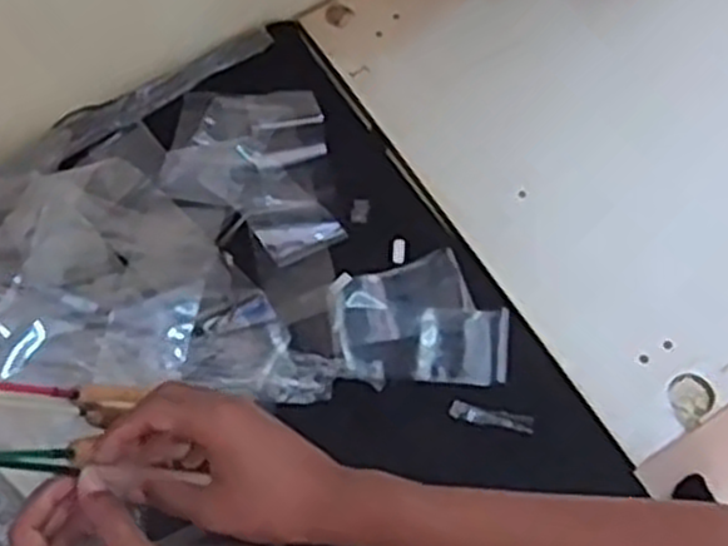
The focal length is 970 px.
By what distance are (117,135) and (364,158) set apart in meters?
0.207

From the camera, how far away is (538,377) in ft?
2.425

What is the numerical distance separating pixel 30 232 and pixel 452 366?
1.135ft

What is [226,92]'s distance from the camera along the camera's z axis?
0.839m

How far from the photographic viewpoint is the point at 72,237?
0.757 m

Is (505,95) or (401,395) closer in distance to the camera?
(401,395)

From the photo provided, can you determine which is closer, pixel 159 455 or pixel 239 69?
pixel 159 455

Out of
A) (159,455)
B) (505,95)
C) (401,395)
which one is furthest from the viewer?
(505,95)

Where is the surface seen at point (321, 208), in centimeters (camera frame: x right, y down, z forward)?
(-3.4, -5.2, 78.7)

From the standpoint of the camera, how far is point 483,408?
0.724 meters

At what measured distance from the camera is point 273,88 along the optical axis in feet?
2.761

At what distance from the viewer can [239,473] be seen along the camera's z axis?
0.513 meters

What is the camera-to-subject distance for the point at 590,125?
39.67 inches

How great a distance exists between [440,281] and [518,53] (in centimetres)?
34.2

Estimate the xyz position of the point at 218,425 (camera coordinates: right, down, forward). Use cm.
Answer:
(-7.7, 8.1, 51.7)

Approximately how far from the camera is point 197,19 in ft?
2.768

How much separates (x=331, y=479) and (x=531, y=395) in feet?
0.874

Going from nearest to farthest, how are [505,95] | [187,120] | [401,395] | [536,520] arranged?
[536,520]
[401,395]
[187,120]
[505,95]

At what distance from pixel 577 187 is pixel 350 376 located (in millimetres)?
429

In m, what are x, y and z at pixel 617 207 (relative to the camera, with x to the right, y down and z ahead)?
(0.270, -0.070, 1.036)

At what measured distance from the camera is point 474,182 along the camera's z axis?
1067mm

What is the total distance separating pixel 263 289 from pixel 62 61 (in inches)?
10.13
